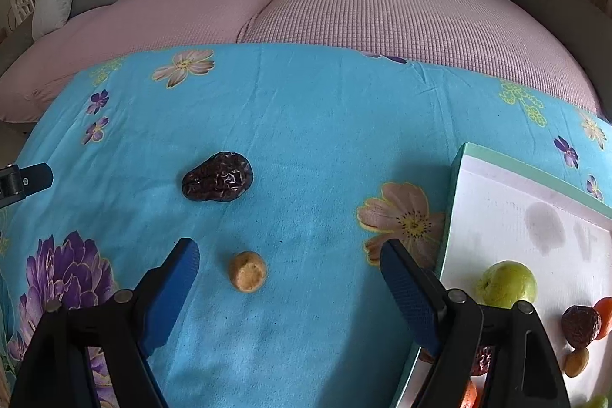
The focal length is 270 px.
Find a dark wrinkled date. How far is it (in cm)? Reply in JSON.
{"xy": [217, 183], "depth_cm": 18.9}
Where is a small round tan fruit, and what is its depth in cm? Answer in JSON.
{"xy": [247, 271], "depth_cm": 15.5}
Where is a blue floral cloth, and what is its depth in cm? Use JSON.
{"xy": [297, 132], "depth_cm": 23.3}
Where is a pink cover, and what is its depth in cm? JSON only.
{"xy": [375, 10], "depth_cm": 36.1}
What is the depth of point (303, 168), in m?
0.213
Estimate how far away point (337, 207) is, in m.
0.192
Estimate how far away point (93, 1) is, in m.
0.796
